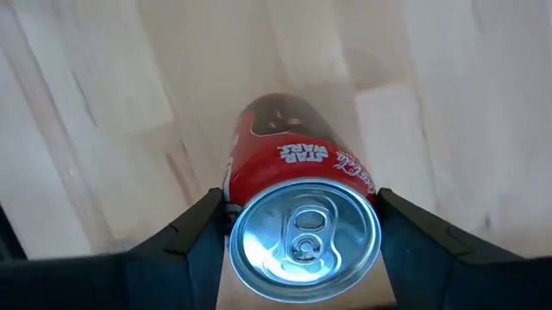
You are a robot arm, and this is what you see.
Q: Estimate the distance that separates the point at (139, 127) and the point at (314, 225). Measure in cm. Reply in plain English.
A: A string stretched from the point at (139, 127) to the point at (314, 225) would measure 19.5 centimeters.
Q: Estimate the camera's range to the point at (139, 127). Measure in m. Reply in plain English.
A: Looking through the camera, the point at (139, 127) is about 0.232 meters away.
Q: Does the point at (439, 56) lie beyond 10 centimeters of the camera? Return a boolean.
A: True
